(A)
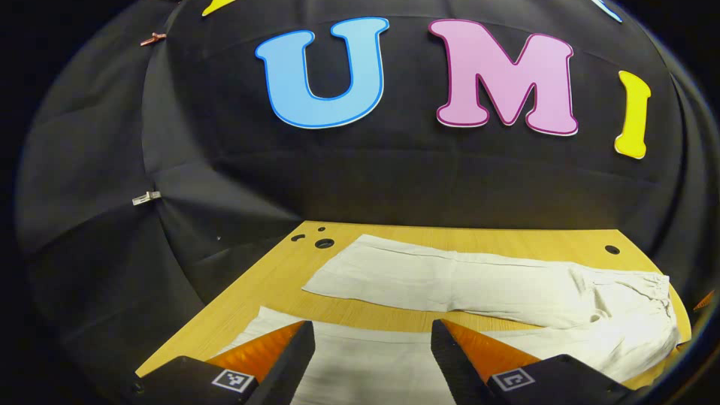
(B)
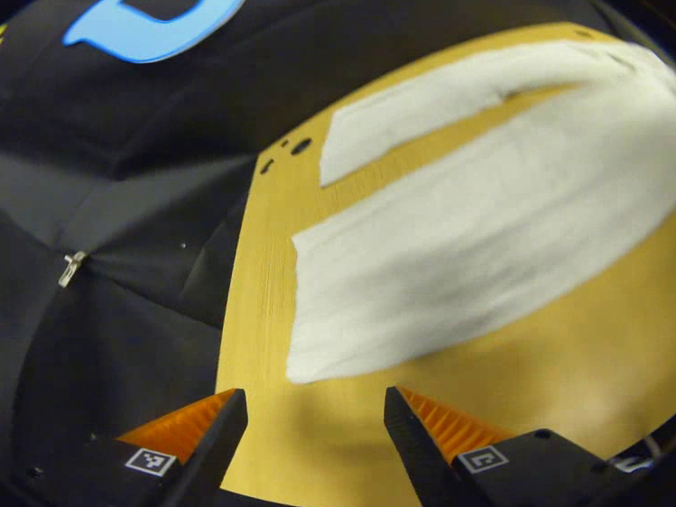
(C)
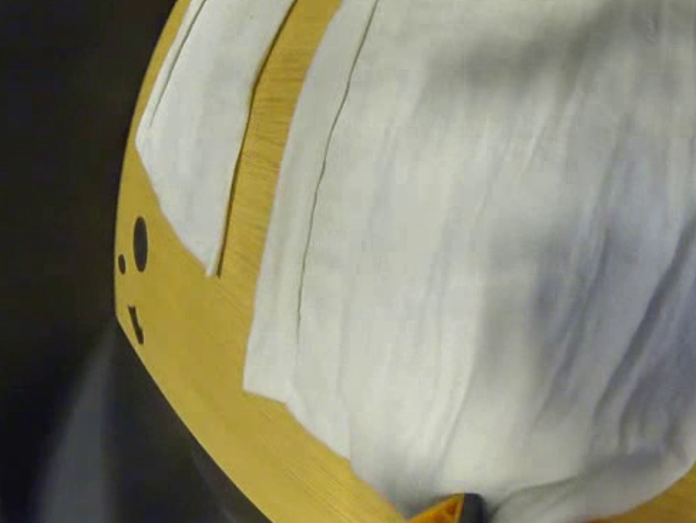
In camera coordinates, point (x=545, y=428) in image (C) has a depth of 10.4 cm.
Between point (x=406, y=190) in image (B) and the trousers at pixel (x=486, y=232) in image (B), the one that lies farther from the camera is point (x=406, y=190) in image (B).
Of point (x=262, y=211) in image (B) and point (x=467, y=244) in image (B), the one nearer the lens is point (x=467, y=244) in image (B).
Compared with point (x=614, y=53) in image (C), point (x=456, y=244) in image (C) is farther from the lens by 3.7 cm.
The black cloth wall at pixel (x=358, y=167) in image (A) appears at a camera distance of 58.5 cm.
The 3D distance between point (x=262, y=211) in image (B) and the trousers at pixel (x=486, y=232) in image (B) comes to 36.6 cm.
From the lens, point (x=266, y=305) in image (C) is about 22.4 cm away.
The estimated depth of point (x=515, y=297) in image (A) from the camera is 34.0 cm.
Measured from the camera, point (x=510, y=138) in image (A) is 42.1 cm away.
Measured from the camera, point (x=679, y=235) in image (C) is 8.0 cm away.
